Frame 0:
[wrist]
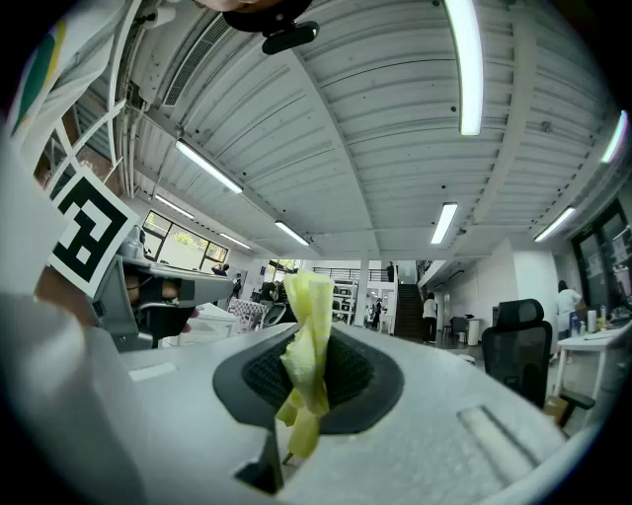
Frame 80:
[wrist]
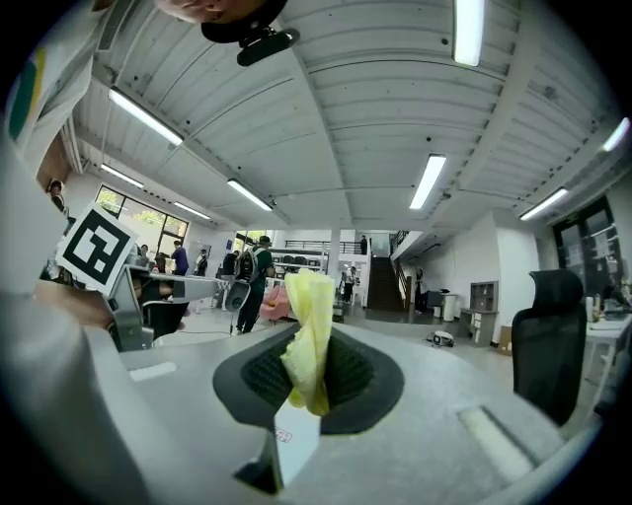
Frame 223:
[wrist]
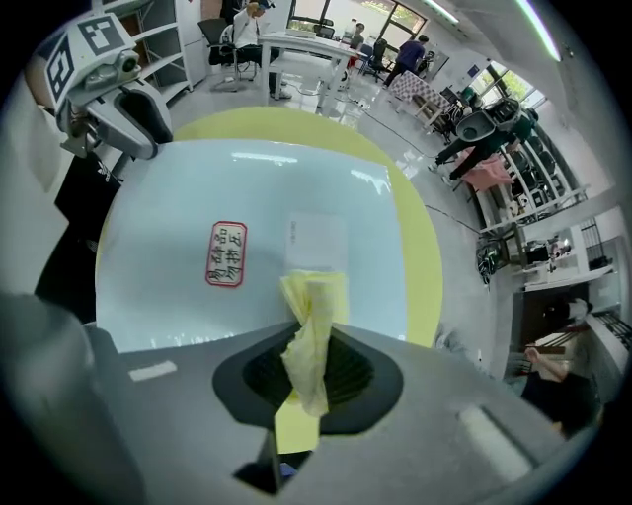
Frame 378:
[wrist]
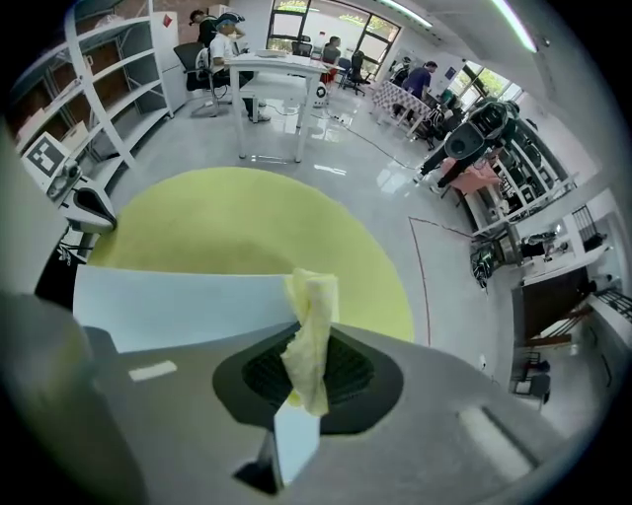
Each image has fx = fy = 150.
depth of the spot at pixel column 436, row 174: 2.02 m
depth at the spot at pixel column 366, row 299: 0.20 m
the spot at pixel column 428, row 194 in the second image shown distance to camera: 1.79 m
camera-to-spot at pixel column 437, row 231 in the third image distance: 1.33 m
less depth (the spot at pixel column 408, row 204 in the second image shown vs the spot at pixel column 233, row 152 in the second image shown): the spot at pixel column 233, row 152 in the second image shown
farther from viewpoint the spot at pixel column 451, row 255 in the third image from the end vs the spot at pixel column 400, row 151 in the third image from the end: the spot at pixel column 451, row 255 in the third image from the end
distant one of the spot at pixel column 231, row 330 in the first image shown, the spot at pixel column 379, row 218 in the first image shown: the spot at pixel column 379, row 218 in the first image shown
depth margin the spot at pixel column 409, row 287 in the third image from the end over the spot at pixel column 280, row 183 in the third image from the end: 1.87 m
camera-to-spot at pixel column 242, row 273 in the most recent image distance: 0.17 m
